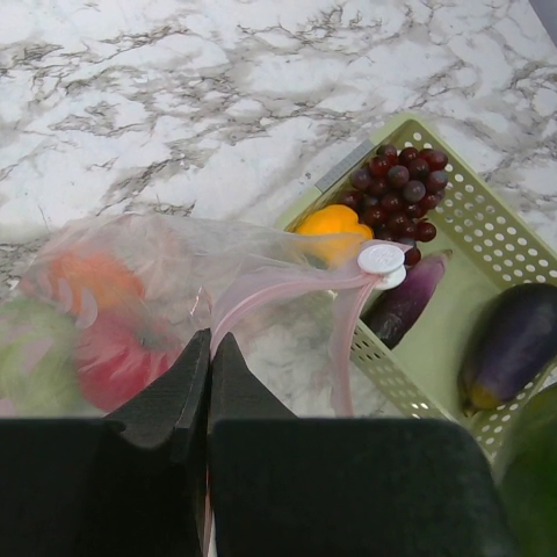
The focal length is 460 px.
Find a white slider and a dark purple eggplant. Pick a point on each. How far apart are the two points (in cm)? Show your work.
White slider: pixel (383, 260), depth ≈ 15.7 cm
Dark purple eggplant: pixel (525, 331), depth ≈ 42.4 cm
Offset in the image plane ≈ 22.8 cm
Depth offset = 42.4 − 15.7 = 26.7 cm
Straight-line distance = √(offset in the image plane² + depth offset²) = √(22.8² + 26.7²) = 35.1 cm
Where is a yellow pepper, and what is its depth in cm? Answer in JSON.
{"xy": [337, 219], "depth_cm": 41.6}
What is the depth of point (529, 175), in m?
0.574
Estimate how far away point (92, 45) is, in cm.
49.2
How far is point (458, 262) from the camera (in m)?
0.511
